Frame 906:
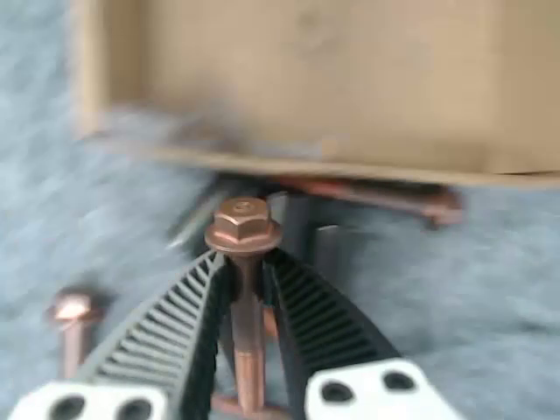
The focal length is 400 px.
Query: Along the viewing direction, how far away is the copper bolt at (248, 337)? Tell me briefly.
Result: 13.0 centimeters or so.
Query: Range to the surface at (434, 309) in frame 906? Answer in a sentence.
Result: That's 16.5 centimeters.
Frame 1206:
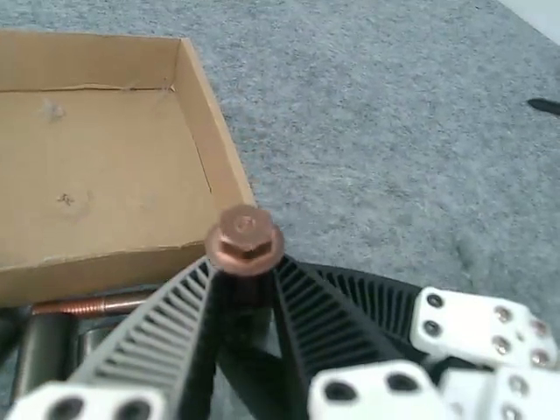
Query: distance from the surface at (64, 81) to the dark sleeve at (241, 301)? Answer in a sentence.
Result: They're about 21.1 centimeters apart.
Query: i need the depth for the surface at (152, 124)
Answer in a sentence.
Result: The depth is 25.9 centimeters.
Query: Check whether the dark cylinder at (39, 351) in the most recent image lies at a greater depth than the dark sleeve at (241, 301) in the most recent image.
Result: Yes
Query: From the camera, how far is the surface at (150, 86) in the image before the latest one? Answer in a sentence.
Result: The camera is 17.1 centimeters from the surface at (150, 86) in the image before the latest one.
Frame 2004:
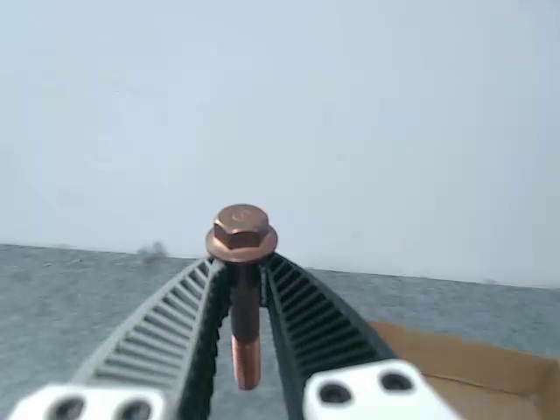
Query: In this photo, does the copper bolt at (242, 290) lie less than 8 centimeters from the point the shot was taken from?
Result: No
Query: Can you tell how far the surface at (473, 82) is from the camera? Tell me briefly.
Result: 33.3 centimeters, roughly.
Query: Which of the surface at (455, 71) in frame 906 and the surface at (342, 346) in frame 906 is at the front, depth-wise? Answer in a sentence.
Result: That's the surface at (342, 346) in frame 906.
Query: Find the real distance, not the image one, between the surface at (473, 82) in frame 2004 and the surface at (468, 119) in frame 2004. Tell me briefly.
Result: Straight line: 3.2 centimeters.
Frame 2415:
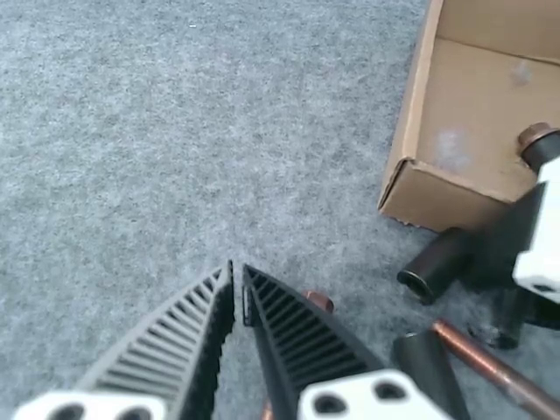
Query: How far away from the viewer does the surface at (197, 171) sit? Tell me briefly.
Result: About 22.2 centimeters from the camera.
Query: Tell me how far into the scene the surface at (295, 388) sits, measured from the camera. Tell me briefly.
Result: Roughly 8.1 centimeters from the viewpoint.
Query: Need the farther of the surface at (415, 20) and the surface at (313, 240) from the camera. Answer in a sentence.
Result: The surface at (415, 20) sits farther back.
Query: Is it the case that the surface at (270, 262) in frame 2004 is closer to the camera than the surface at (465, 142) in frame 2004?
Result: Yes
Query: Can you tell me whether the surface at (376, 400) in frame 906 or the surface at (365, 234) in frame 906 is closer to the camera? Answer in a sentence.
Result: Pretty sure it's the surface at (376, 400) in frame 906.
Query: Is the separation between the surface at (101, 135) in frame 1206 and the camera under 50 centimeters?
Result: Yes
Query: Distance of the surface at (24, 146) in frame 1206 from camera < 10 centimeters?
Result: No
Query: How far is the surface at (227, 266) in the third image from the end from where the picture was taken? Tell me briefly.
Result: Estimated at 11.3 centimeters.
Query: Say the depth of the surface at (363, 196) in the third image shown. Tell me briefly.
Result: About 38.6 centimeters.
